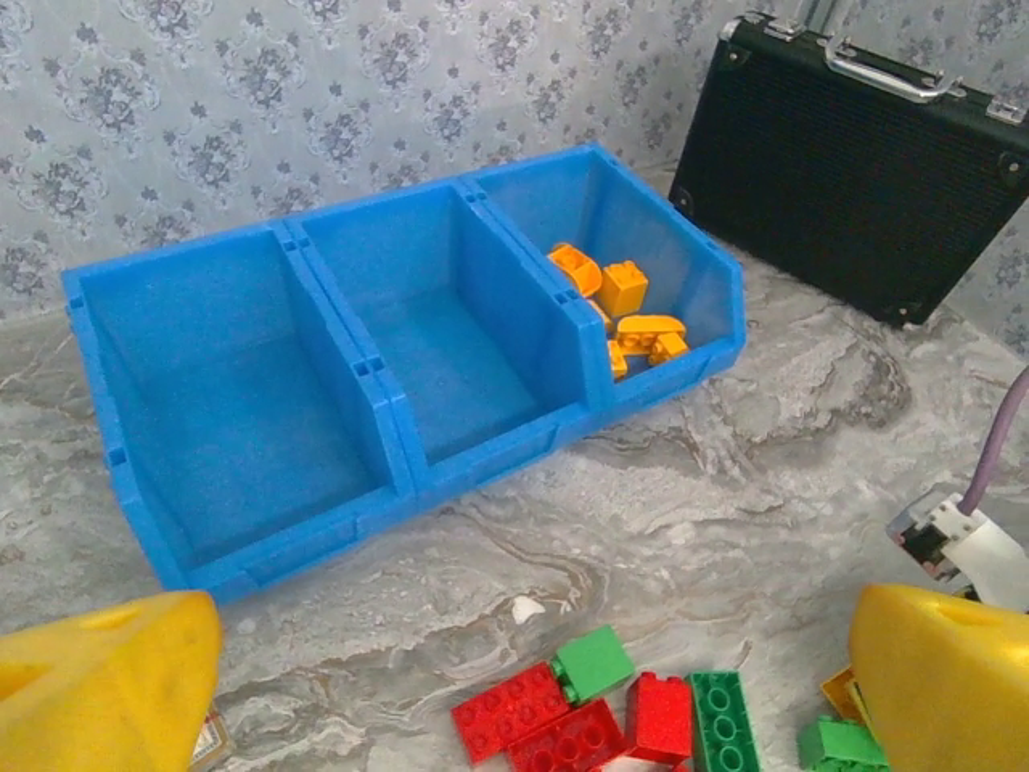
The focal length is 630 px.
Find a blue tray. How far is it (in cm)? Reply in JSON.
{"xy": [312, 377], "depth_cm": 52.8}
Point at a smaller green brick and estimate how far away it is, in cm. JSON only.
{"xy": [830, 747], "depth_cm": 36.4}
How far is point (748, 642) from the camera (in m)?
0.426
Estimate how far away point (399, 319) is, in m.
0.580
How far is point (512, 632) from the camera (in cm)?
41.5
